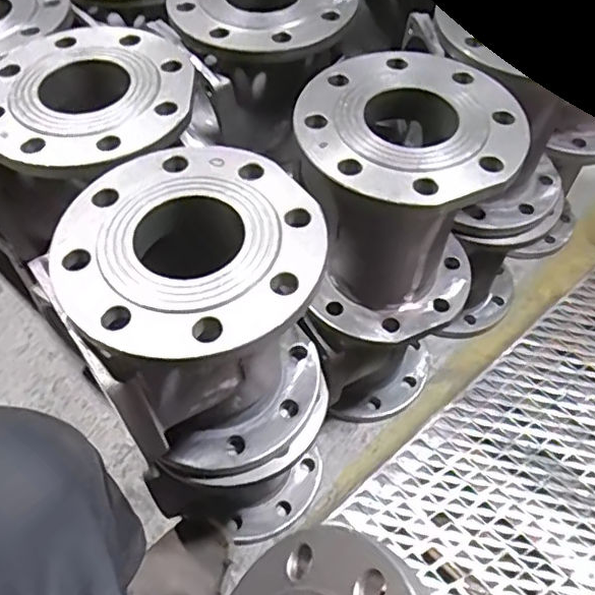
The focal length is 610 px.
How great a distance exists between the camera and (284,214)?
0.45 m

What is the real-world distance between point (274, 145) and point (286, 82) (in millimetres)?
72

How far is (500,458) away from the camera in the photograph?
603mm

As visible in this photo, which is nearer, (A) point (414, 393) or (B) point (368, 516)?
(B) point (368, 516)

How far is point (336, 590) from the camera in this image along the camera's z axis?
0.31m

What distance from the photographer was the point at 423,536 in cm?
56.1

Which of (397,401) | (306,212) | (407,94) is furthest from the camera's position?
(397,401)

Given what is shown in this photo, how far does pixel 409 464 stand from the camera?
59.4 cm

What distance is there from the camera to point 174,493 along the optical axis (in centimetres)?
67.4

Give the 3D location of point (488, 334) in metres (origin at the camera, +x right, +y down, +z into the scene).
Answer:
(0.289, 0.055, 0.919)

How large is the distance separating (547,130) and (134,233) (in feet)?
1.48

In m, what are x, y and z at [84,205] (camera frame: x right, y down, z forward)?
(-0.161, -0.069, 0.458)

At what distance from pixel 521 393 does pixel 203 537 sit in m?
0.40

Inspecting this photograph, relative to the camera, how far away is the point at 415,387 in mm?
845

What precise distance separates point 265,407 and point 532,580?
0.28 meters

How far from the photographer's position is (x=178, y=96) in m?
0.52

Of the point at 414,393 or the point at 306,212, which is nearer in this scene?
the point at 306,212

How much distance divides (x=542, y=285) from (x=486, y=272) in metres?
0.19

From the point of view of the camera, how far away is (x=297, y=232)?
43.4 centimetres

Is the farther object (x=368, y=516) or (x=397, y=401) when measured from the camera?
(x=397, y=401)

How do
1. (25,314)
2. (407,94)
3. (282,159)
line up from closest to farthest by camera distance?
(407,94), (282,159), (25,314)

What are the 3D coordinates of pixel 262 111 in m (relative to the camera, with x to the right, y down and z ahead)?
(-0.037, -0.200, 0.649)

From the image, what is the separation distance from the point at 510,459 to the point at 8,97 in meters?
0.57
